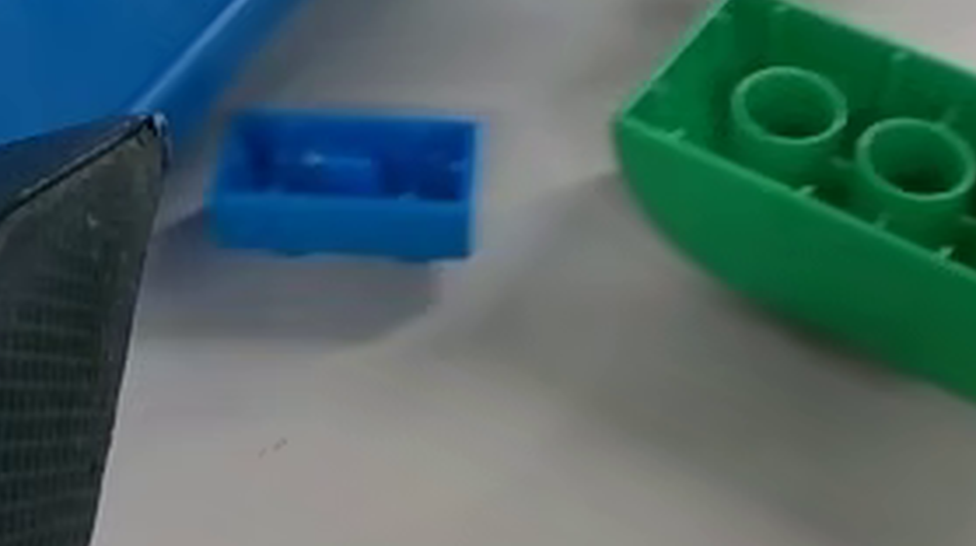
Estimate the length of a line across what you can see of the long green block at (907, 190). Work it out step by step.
Actual size ≈ 3.6 cm
Endpoints: (848, 343), (956, 66)
Size in the image = sqrt((956 - 848)^2 + (343 - 66)^2) = 297 px
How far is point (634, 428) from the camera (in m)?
0.151
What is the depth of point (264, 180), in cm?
17.2
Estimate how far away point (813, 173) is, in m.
0.161
